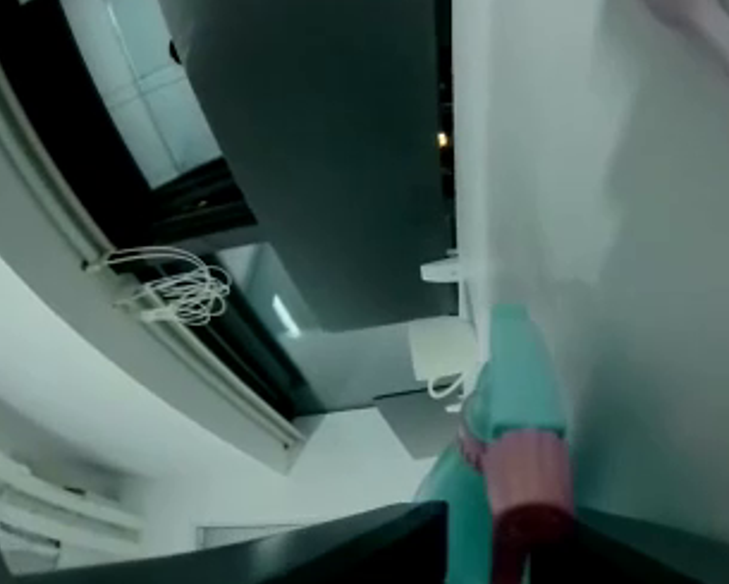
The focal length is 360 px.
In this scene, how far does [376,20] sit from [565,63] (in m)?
0.27

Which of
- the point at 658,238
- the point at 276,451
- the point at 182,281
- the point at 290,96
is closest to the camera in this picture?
the point at 658,238

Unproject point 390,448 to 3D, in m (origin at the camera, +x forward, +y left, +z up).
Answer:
(1.872, -0.112, -0.844)

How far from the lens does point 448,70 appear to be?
0.35 m

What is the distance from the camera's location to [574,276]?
111 millimetres

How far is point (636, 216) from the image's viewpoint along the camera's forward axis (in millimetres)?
68

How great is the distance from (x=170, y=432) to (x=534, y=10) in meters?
1.74

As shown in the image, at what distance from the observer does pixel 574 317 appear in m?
0.12

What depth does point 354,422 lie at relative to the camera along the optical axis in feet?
6.63

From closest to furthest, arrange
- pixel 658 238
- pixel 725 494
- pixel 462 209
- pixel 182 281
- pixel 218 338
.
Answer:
pixel 725 494, pixel 658 238, pixel 462 209, pixel 182 281, pixel 218 338

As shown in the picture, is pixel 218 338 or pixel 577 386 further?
pixel 218 338

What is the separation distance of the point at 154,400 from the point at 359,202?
1.16 m

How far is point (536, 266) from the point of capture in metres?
0.16

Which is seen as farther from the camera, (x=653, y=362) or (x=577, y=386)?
(x=577, y=386)

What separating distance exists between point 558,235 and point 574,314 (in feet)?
0.10

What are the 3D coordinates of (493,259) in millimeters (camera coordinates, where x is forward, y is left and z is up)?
(261, -95, 26)

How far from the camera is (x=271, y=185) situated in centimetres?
43.1

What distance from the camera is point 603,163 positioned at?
8.1 cm

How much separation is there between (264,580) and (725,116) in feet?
0.35

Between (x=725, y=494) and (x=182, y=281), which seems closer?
(x=725, y=494)

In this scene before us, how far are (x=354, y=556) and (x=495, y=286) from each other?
237 mm

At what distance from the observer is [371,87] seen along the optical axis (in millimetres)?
342

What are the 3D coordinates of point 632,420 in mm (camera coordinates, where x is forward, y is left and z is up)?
(78, -73, -36)
